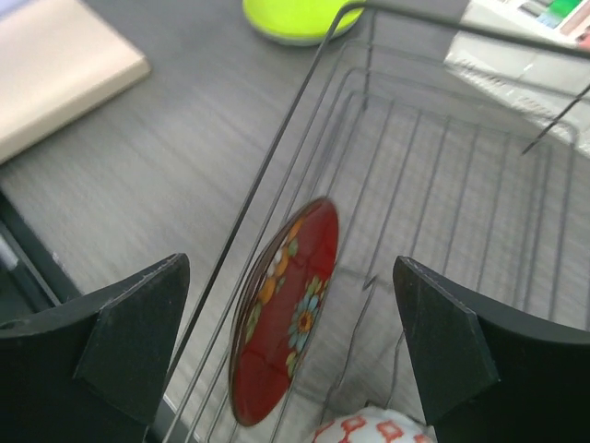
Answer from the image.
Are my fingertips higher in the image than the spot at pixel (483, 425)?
Yes.
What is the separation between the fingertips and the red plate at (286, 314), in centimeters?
Approximately 12.4 cm.
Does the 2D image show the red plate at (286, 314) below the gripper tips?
Yes.
